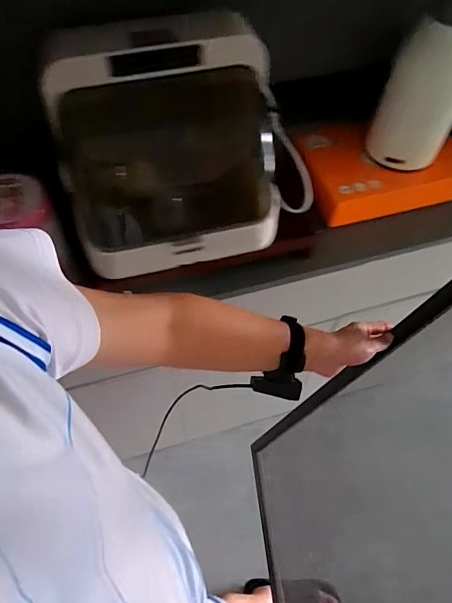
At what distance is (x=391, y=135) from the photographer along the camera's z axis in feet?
2.51

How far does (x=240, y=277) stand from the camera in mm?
736

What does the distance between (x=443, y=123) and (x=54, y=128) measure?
65.9cm

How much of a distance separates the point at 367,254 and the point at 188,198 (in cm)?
37.2

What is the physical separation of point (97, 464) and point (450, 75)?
767mm

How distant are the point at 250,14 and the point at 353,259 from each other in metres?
0.44

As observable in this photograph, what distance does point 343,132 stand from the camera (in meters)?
0.84

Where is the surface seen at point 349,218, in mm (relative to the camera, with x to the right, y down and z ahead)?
(245, -164, 815)

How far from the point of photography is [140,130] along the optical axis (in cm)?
57.5

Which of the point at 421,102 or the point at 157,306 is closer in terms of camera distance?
the point at 157,306

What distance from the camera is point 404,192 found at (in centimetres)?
80.1

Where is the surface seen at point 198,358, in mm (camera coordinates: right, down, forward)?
(-34, 70, 490)

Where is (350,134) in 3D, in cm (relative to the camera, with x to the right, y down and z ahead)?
(24.9, -33.4, 82.7)

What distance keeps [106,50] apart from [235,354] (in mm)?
409

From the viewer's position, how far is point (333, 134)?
32.36 inches

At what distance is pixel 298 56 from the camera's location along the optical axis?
0.73 m

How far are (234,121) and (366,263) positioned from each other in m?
0.38

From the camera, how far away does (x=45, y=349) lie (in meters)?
0.28

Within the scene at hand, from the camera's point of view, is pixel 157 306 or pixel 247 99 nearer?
pixel 157 306

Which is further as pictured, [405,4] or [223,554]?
[223,554]

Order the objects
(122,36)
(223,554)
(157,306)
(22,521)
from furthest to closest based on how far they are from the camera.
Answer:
(223,554), (122,36), (157,306), (22,521)

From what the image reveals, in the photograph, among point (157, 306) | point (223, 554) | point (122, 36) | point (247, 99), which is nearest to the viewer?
point (157, 306)

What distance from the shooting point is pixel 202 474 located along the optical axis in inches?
55.37
